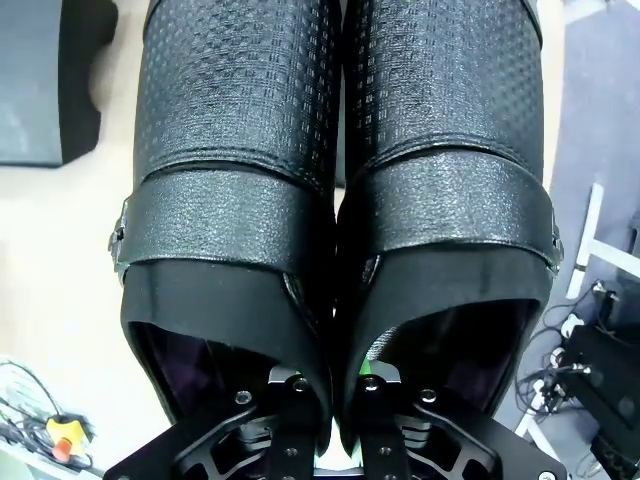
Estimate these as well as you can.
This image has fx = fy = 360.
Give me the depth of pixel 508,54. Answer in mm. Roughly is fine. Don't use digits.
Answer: ninety-four millimetres
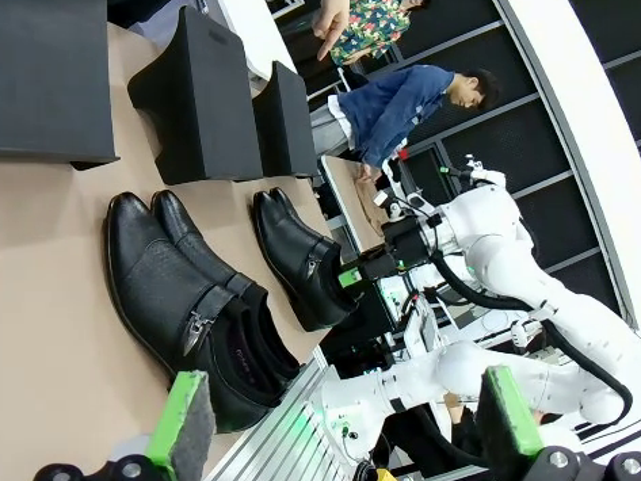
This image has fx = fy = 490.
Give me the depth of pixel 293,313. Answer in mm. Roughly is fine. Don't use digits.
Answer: eight hundred fifty-six millimetres
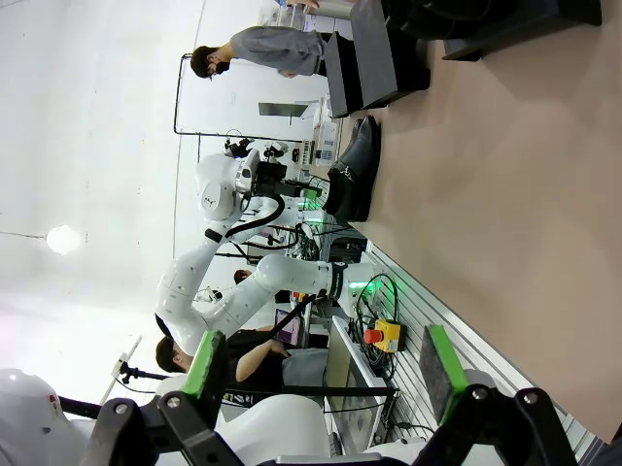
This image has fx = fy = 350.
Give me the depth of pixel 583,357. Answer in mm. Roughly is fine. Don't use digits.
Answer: two hundred twenty-four millimetres
